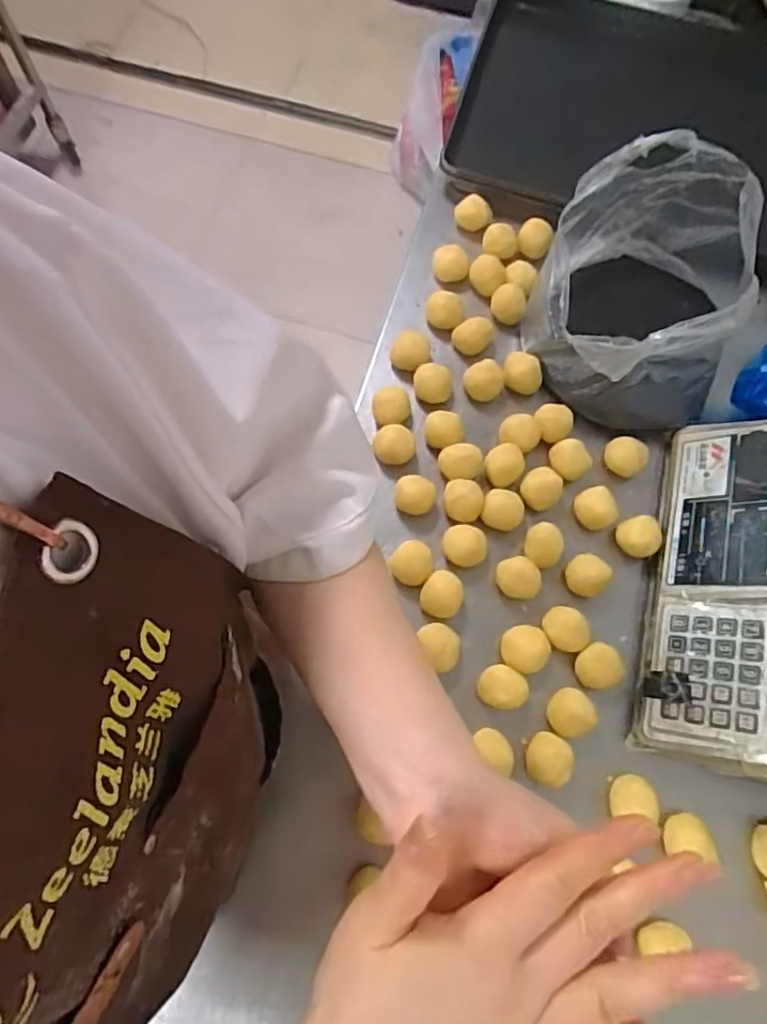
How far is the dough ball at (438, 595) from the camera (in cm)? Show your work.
Opposite edges: (441, 569), (441, 621)
Actual size ~ 5.0 cm
Size in pixels = 621 - 569 = 52 px
Focal length ~ 620 px
Distance from the camera = focal length * actual size / size in pixels = 620 * 5.0 / 52 = 59.6 cm
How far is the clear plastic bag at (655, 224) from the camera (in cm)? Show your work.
Opposite edges: (717, 146), (582, 418)
Actual size ~ 30.8 cm
Size in pixels = sqrt((717 - 582)**2 + (418 - 146)**2) = 304 px
Distance from the camera = focal length * actual size / size in pixels = 620 * 30.8 / 304 = 62.8 cm
